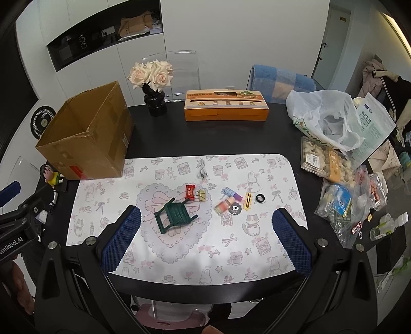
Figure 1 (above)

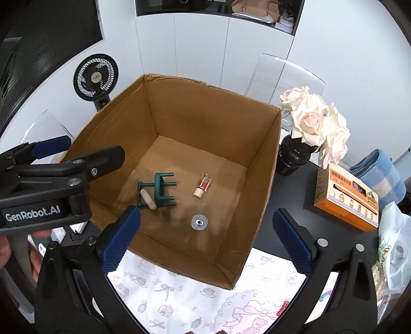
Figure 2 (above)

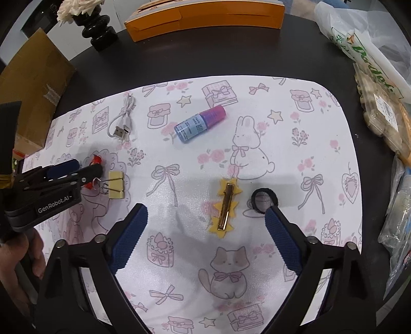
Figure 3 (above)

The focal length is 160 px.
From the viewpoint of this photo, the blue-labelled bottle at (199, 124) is 16 centimeters away.
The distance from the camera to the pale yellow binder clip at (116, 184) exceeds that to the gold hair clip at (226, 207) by 2 centimeters.
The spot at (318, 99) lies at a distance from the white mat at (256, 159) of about 14 centimeters.
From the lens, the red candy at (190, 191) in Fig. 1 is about 45 centimeters away.
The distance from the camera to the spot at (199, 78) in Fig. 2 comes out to 121 centimeters.
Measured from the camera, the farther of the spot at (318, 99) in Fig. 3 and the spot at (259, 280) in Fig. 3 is the spot at (318, 99) in Fig. 3.
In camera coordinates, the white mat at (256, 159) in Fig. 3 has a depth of 16 centimeters.
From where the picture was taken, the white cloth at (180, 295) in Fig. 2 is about 26 centimeters away.
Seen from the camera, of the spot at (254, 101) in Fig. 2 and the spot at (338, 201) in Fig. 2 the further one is the spot at (338, 201) in Fig. 2.
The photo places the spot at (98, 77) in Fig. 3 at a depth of 25 centimeters.
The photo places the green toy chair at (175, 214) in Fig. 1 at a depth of 39 centimeters.
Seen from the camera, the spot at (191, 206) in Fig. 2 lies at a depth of 36 centimeters.
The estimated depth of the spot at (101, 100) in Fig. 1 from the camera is 55 centimeters.
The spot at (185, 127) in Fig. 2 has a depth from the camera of 38 centimeters.
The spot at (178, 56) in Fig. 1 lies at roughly 113 centimeters from the camera.
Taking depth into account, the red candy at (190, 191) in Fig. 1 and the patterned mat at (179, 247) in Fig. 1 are 16 centimeters apart.
